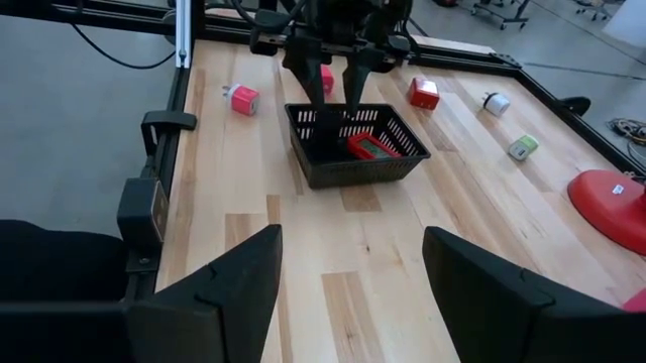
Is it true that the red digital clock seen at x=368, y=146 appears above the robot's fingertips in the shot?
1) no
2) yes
2
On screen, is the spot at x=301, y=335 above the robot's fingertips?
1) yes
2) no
2
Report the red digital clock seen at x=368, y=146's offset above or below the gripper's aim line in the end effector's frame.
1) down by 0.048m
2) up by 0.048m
1
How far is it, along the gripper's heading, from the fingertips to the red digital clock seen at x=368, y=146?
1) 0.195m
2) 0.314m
2
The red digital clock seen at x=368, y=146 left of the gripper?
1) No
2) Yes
1
